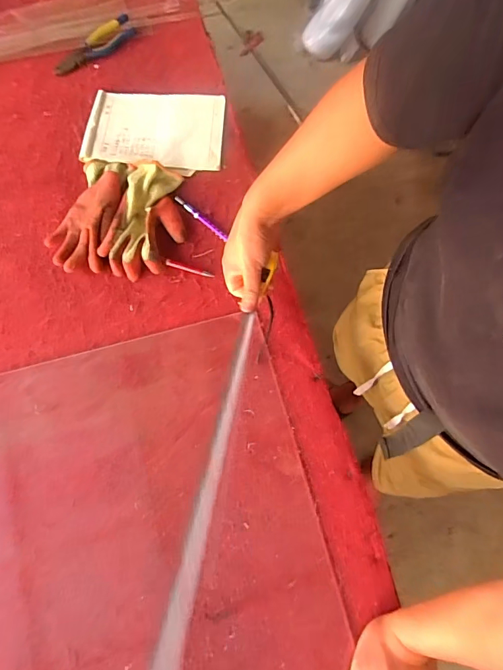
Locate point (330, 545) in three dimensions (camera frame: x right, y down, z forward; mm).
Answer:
(116, 308, 599)

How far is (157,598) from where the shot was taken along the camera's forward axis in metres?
0.57

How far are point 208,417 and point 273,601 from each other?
0.905 feet

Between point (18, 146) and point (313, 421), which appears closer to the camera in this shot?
point (313, 421)

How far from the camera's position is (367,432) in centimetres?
152.2

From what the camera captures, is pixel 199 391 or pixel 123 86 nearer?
pixel 199 391

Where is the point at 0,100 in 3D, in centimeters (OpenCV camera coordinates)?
(-52.0, -48.7, 84.7)

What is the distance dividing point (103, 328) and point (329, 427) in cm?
40.9

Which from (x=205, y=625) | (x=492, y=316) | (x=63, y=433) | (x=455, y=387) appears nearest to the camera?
(x=492, y=316)

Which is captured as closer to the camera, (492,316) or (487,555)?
(492,316)

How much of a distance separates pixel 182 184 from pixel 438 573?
4.669 ft

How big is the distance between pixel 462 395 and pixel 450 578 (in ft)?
4.24

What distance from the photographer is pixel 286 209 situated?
54.8 centimetres

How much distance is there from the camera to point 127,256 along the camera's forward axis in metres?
0.70

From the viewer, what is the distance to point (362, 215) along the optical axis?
1729 millimetres

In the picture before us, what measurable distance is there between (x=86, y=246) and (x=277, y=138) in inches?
62.04

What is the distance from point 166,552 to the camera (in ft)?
1.94

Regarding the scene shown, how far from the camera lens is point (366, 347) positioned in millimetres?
732

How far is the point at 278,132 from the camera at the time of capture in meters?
2.00

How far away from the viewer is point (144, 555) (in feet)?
1.95

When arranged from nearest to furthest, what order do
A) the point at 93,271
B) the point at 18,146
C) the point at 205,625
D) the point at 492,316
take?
1. the point at 492,316
2. the point at 205,625
3. the point at 93,271
4. the point at 18,146

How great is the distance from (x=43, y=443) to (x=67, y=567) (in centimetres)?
18.4

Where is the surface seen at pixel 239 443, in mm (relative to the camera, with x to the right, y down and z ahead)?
(-19, 170, 638)
